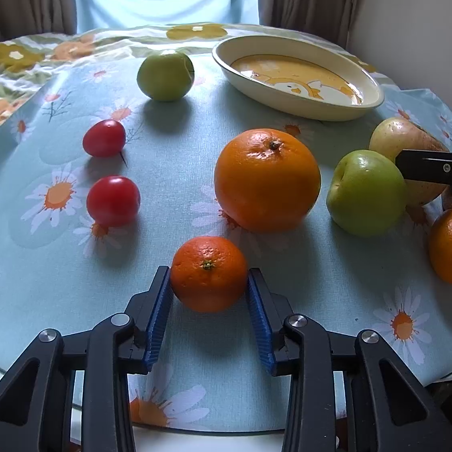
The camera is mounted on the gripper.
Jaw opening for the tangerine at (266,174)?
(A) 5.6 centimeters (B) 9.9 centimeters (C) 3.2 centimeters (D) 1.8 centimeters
A

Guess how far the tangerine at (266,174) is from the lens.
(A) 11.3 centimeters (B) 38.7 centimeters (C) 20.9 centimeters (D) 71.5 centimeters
A

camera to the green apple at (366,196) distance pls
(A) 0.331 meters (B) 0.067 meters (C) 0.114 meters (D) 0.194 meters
C

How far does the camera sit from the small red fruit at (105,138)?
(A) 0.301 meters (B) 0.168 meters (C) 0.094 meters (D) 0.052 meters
B

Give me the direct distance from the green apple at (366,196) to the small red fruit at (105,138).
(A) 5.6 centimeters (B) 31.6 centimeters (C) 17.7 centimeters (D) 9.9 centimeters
C

